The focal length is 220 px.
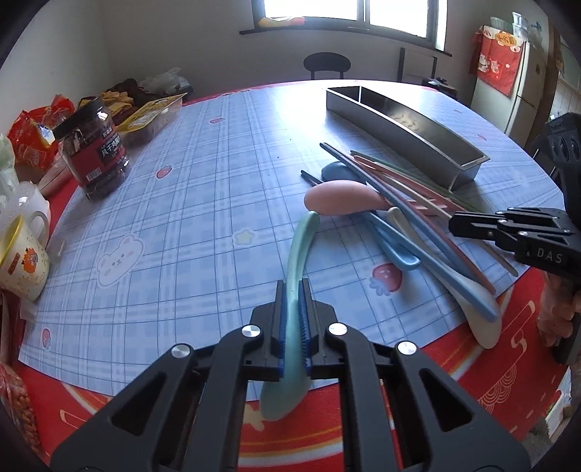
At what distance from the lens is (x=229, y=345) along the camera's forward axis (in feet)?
0.231

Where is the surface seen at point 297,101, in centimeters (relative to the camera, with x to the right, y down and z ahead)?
(1.4, -26.6, 39.7)

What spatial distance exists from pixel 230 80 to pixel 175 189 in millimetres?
1124

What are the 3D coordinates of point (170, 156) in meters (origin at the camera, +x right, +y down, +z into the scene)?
(-0.182, -0.117, 0.291)

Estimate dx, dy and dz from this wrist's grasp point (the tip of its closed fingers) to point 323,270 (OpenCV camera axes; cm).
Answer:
(2.4, -0.8, 3.1)

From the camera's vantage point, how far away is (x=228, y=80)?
100.2cm

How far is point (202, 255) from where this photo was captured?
0.175m

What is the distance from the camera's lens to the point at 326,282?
0.155 metres

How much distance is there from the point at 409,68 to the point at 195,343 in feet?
5.995

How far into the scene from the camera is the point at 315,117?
0.337 m

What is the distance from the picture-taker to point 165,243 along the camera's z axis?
185 millimetres

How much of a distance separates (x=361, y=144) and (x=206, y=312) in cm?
26.9

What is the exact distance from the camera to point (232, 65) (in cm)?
94.1

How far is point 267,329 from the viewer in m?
0.084

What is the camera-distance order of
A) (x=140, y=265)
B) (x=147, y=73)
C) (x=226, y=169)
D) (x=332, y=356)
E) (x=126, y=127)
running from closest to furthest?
(x=332, y=356) → (x=140, y=265) → (x=226, y=169) → (x=126, y=127) → (x=147, y=73)

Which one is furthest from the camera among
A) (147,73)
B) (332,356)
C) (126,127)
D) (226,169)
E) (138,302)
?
(147,73)

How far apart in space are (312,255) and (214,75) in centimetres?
125.9

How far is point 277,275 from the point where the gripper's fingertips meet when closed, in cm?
3.2

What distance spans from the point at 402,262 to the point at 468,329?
0.265 feet

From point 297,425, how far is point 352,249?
133 millimetres

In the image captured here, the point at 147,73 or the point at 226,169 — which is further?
the point at 147,73

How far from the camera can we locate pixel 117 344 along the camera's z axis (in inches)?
4.83

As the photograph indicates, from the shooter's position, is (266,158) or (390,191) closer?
(390,191)

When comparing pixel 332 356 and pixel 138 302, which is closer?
pixel 332 356

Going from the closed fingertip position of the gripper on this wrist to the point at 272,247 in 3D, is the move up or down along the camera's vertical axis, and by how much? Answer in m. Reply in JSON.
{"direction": "up", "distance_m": 0.024}

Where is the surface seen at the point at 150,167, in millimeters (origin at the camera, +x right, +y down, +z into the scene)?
(-208, -97, 277)

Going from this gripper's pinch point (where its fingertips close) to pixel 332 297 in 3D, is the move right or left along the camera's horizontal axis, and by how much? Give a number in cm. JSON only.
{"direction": "right", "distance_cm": 2.9}
